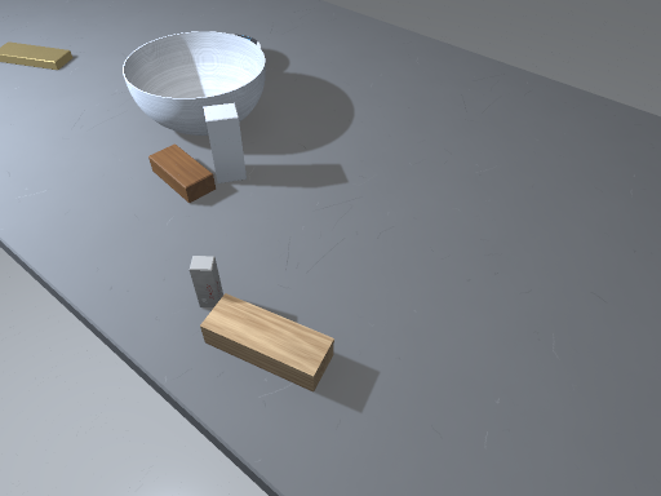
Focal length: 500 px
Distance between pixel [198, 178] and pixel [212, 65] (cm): 22 centimetres
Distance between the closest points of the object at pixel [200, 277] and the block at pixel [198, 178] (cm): 12 centimetres
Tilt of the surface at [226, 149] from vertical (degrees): 0°
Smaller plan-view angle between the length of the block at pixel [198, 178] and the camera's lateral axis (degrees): 46°
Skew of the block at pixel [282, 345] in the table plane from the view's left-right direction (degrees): 25°
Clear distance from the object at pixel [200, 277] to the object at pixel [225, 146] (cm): 15 centimetres
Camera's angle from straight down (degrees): 43°
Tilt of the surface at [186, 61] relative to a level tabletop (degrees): 68°
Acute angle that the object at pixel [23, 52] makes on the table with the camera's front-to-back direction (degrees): 79°
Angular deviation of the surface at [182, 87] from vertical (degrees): 45°
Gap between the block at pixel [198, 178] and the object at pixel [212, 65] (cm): 2 centimetres
